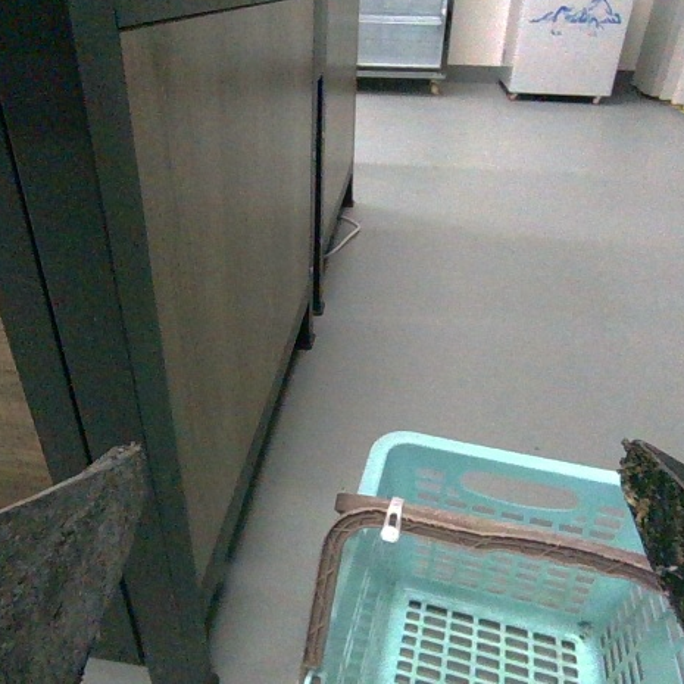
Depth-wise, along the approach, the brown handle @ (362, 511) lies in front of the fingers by 0.206 m.
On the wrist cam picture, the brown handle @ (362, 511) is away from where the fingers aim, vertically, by 0.232 m down.
